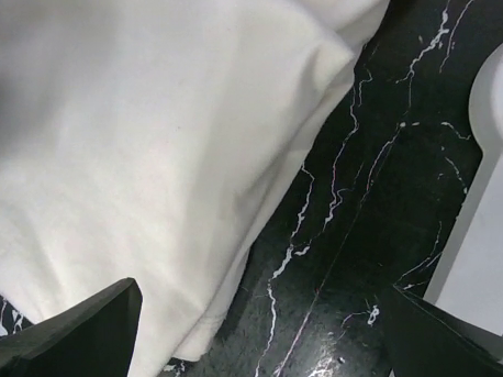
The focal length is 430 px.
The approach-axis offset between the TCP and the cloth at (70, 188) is 2.8 inches.
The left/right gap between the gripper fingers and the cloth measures 3.5 inches left.
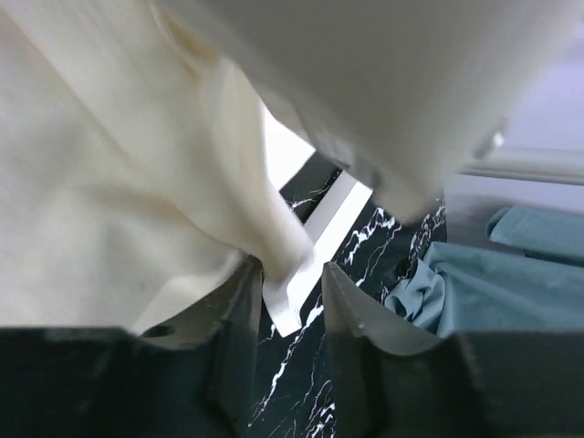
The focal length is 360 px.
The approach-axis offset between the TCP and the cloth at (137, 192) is 1.1 inches.
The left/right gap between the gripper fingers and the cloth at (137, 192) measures 2.6 inches left.
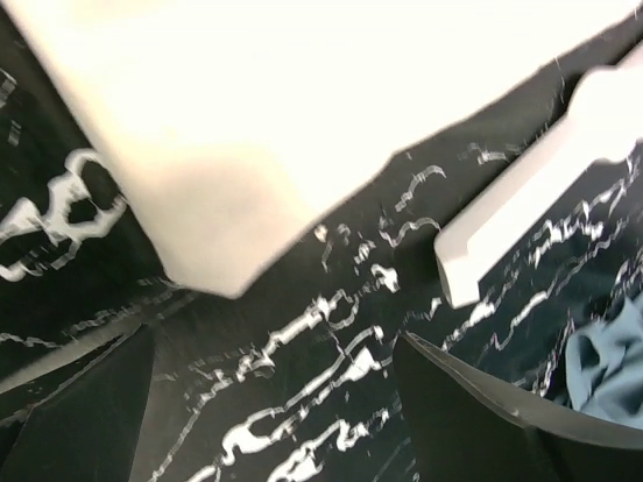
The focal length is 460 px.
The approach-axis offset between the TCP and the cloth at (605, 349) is 5.1 inches.
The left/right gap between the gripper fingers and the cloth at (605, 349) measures 11.6 inches right.
